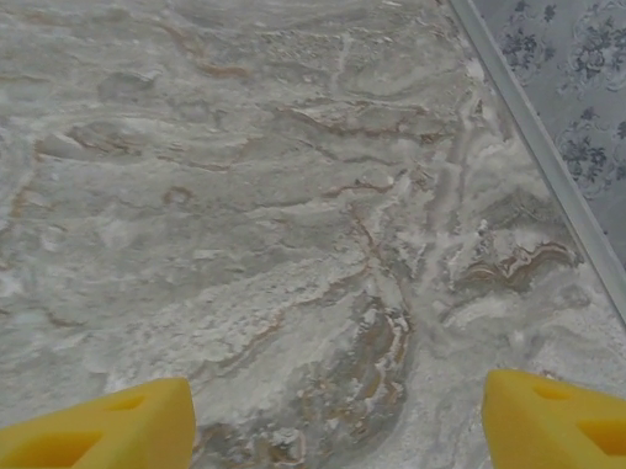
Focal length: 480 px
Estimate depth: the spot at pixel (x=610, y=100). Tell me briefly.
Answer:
Close to 350 mm.
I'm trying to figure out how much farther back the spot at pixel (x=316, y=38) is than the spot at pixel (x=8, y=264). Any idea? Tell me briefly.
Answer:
Roughly 97 mm.
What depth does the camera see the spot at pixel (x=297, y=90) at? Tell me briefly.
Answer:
Somewhere near 303 mm.
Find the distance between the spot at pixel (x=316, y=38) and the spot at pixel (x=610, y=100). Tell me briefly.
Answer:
About 228 mm.
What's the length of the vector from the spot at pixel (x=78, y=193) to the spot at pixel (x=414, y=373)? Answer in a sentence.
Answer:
I'd say 193 mm.
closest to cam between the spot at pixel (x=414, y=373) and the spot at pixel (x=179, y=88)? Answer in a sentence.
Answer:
That's the spot at pixel (x=414, y=373).
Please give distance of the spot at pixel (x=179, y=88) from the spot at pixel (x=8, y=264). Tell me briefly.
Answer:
About 132 mm, straight-line.
